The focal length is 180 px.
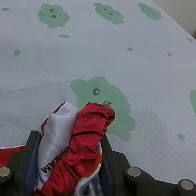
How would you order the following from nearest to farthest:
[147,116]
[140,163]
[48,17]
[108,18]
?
1. [140,163]
2. [147,116]
3. [48,17]
4. [108,18]

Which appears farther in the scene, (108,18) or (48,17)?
(108,18)

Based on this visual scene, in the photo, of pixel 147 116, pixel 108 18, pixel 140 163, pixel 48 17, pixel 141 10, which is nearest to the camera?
pixel 140 163

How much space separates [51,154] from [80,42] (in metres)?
0.150

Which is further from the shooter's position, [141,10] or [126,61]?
[141,10]

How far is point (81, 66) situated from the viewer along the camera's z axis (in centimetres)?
17.9

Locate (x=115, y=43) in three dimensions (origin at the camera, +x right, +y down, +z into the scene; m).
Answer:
(0.023, -0.067, 0.220)

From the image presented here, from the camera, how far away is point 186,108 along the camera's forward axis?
0.579 ft

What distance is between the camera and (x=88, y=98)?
0.513 feet

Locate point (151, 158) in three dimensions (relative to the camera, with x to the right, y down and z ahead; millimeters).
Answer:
(43, 46, 133)

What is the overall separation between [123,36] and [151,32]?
60 millimetres

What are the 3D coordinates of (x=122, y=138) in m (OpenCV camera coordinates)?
(0.020, 0.031, 0.139)

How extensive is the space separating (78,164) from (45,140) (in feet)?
0.075

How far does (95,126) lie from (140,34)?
19.8 cm

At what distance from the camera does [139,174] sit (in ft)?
0.256

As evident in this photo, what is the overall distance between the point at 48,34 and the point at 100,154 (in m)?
0.166

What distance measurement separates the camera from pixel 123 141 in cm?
13.8

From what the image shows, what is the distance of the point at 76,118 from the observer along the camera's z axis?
102 millimetres

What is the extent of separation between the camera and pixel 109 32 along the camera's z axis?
23.6cm

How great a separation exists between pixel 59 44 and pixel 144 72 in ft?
0.324

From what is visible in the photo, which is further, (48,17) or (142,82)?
(48,17)

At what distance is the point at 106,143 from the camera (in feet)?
0.322

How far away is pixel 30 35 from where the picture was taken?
0.196m
